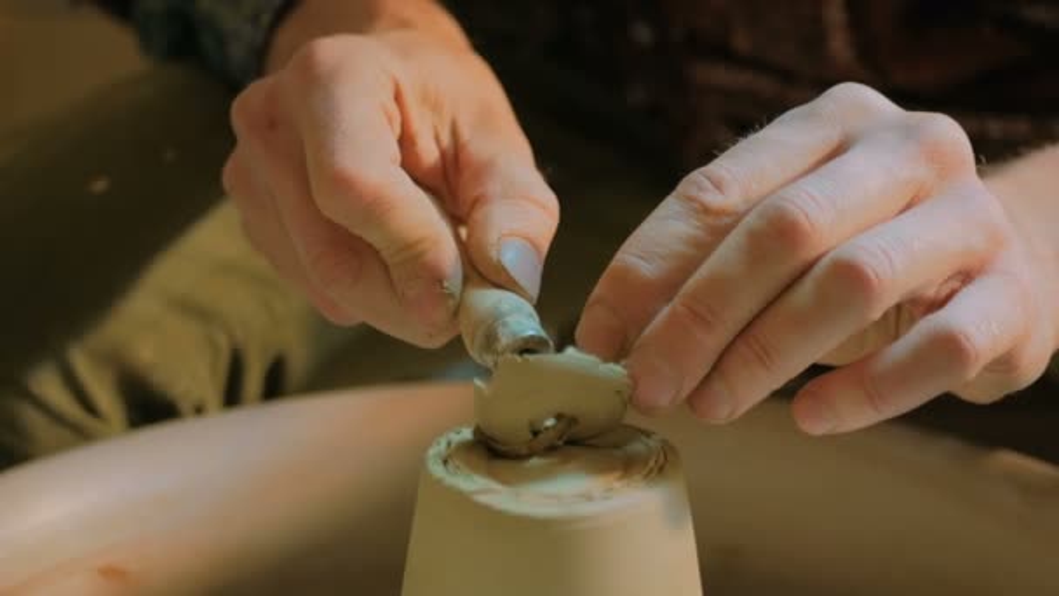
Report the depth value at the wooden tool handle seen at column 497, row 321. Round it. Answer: 24 in
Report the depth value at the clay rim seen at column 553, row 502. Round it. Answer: 24 in
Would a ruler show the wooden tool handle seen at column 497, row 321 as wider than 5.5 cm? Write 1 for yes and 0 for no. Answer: 0
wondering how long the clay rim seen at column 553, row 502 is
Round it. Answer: 3 in
